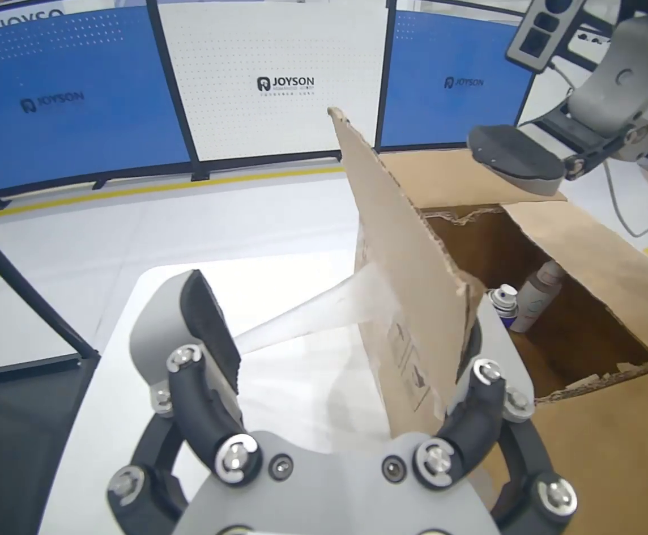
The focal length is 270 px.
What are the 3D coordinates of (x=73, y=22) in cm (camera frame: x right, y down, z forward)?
(-145.9, -141.8, 148.0)

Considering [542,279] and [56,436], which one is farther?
[56,436]

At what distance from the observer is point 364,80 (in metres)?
2.061

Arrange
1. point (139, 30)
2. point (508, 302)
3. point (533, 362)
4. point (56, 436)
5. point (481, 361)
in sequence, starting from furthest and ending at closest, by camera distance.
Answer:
point (139, 30) → point (56, 436) → point (533, 362) → point (508, 302) → point (481, 361)

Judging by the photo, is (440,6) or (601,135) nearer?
(601,135)

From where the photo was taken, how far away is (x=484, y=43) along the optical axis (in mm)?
2024

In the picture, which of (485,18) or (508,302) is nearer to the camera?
(508,302)

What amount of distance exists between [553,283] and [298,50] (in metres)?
2.193

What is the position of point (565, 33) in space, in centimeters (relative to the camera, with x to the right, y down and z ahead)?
(16.3, -16.1, 16.3)

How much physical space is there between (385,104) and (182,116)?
5.085 feet

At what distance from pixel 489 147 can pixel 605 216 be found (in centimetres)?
259.0

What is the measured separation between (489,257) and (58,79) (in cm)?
254.1

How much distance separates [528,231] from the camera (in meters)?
0.301

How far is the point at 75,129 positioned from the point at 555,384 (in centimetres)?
271.8

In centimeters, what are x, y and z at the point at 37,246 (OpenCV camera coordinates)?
(-166.0, -12.5, 152.5)

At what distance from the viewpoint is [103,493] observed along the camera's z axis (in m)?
0.242

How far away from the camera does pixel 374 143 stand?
2408 mm

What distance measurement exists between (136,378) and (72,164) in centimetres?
242.8

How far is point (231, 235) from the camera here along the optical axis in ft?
5.339

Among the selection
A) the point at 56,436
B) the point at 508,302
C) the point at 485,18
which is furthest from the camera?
the point at 485,18

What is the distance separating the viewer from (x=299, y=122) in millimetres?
2141

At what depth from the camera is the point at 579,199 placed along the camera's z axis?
198.9 cm

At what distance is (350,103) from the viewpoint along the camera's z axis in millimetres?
2146
